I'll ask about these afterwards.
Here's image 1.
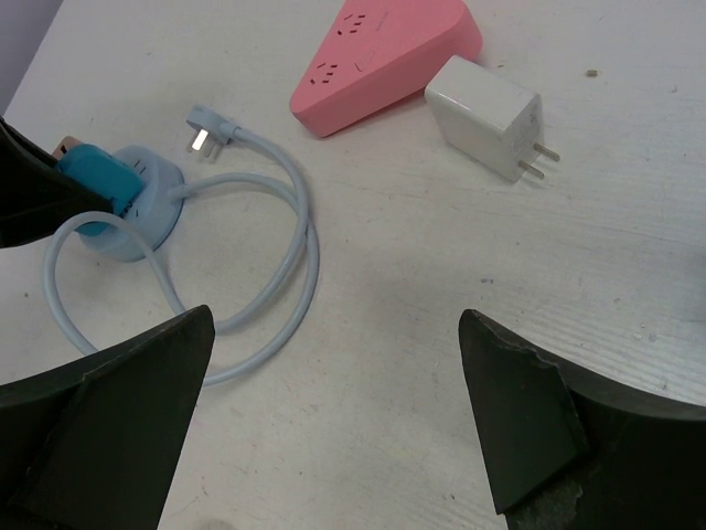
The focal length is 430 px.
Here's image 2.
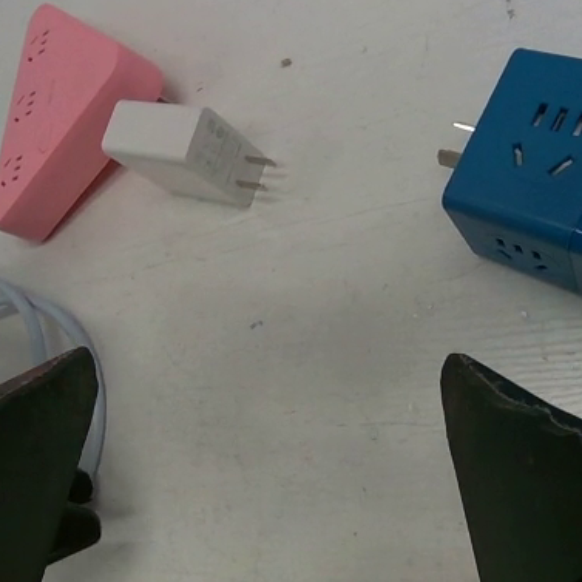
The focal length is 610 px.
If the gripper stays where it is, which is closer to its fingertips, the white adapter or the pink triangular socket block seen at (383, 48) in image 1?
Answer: the white adapter
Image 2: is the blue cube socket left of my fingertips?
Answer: no
